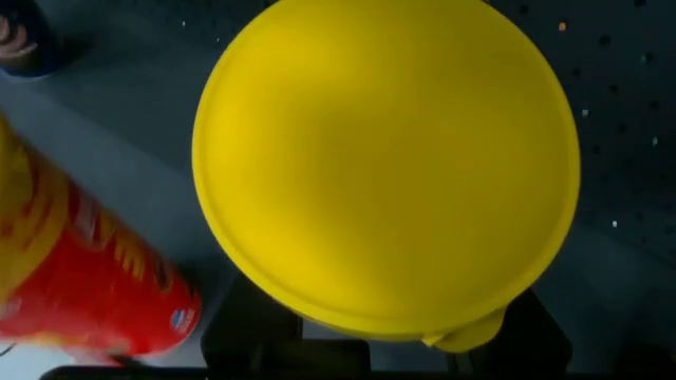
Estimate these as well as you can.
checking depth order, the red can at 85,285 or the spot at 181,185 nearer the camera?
The red can at 85,285

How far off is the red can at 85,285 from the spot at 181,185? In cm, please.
19 cm

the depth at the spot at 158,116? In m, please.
0.35 m

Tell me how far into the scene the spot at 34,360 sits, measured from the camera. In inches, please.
10 in

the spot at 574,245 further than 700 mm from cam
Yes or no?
No

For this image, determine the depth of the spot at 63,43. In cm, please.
40 cm

